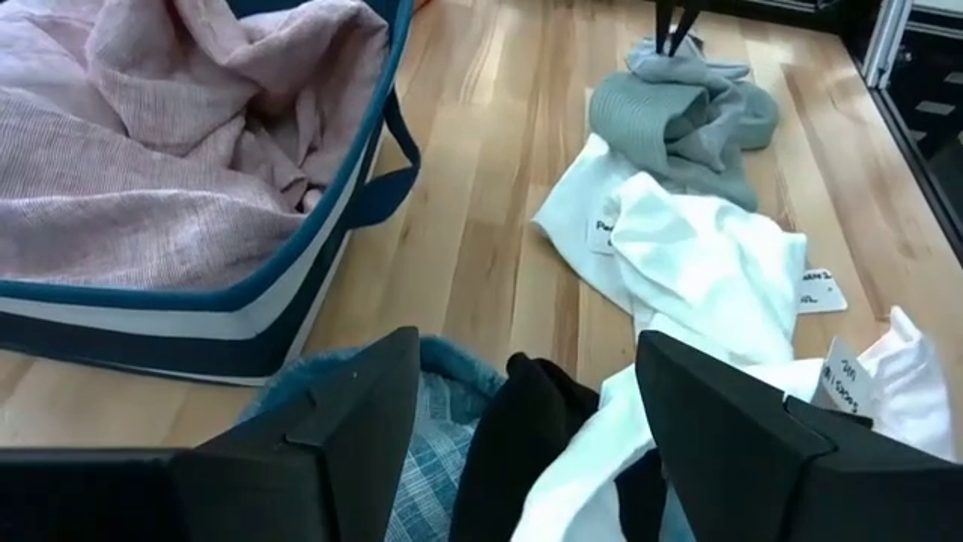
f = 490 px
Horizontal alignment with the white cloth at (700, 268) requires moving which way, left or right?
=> right
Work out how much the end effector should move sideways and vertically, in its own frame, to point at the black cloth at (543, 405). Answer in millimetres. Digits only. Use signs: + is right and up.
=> (13, -58)
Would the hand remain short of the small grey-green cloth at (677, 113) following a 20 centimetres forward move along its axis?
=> yes
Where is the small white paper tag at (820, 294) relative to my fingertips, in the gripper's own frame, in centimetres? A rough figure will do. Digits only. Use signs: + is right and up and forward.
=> (24, -8, 24)
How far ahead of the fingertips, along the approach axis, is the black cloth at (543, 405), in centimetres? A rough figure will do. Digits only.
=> 7
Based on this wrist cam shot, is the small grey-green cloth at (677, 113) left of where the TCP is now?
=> no
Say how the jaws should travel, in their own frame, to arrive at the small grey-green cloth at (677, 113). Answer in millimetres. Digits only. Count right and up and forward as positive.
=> (147, 46, 323)
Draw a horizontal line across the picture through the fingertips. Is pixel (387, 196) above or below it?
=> above
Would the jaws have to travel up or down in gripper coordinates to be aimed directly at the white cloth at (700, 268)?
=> down
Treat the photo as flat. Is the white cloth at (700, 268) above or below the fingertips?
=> above
